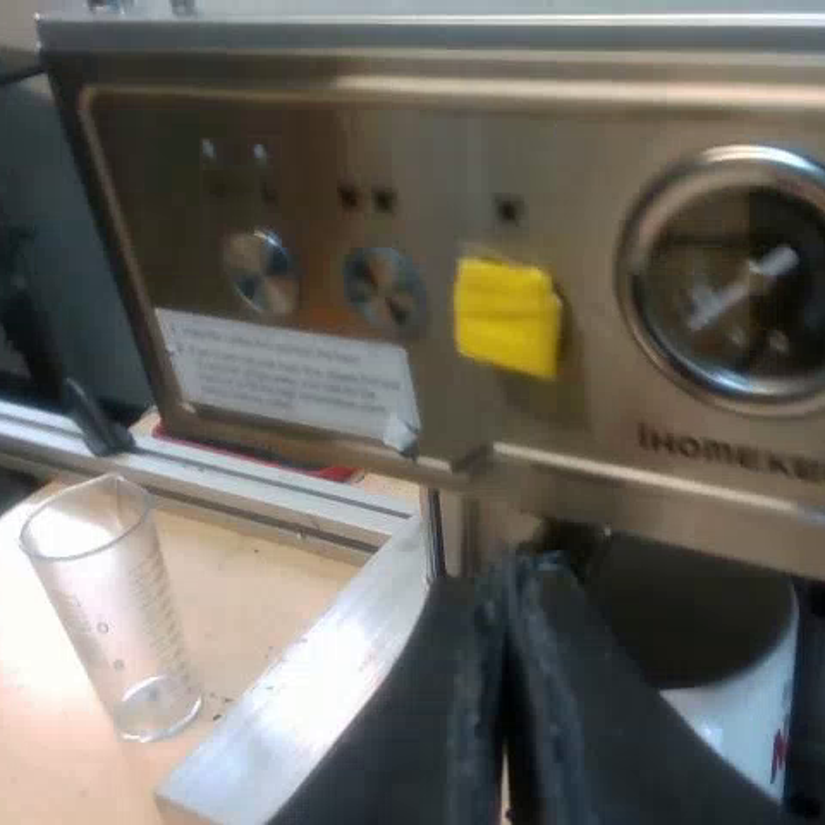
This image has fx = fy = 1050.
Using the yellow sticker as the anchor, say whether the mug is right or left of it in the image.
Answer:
right
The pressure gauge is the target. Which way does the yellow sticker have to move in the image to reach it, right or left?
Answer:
right
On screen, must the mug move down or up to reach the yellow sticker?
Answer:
up
